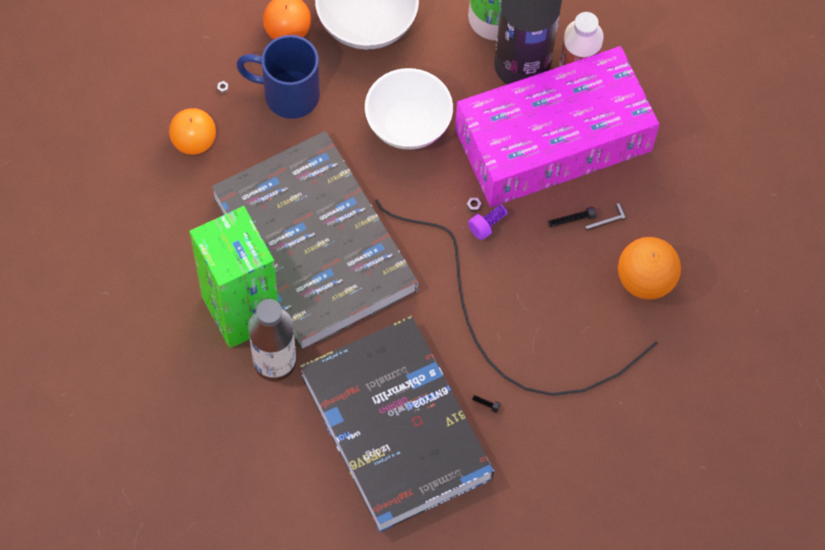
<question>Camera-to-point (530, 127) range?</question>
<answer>Close to 2.63 meters.</answer>
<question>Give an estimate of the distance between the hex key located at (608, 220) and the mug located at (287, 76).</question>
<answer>Around 0.47 meters, point to point.</answer>
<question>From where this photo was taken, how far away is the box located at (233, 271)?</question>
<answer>It's about 2.41 meters away.</answer>
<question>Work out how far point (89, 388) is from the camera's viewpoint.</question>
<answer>Point (89, 388) sits about 2.56 meters away.</answer>
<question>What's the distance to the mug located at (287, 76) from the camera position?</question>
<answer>Estimated at 2.74 meters.</answer>
